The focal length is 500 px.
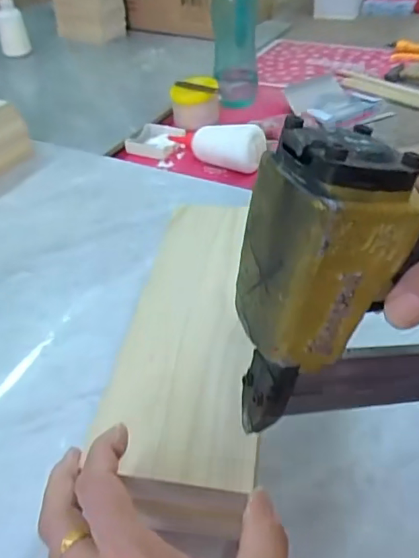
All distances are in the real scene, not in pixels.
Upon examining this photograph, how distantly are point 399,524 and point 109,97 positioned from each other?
0.83 m

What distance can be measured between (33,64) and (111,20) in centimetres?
25.5

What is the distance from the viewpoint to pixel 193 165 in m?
0.73

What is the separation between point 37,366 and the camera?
429 millimetres

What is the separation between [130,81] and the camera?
3.148ft

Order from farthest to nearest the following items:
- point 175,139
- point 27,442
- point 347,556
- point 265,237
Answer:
point 175,139, point 27,442, point 347,556, point 265,237

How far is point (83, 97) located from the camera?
0.93 meters

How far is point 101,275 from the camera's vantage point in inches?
20.37

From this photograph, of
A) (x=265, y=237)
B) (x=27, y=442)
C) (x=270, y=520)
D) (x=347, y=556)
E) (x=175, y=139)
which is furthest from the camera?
(x=175, y=139)

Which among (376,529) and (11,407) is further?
(11,407)

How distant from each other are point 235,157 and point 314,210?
0.53 meters

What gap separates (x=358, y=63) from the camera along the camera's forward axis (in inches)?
40.07

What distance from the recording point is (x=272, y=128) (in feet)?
2.45

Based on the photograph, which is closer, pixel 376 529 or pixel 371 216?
pixel 371 216

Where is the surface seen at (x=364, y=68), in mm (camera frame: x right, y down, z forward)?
(316, -429, 1011)

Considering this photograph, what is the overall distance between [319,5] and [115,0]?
538 mm

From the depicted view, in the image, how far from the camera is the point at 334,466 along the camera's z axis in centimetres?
35.6

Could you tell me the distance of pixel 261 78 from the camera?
0.98 metres

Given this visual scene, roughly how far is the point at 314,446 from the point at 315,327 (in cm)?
17.4

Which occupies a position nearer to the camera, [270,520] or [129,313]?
[270,520]

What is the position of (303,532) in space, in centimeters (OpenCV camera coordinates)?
(5.8, 15.6, 32.5)

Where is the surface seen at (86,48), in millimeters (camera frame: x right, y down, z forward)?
(-292, -547, 1154)

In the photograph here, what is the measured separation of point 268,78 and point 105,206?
0.54m
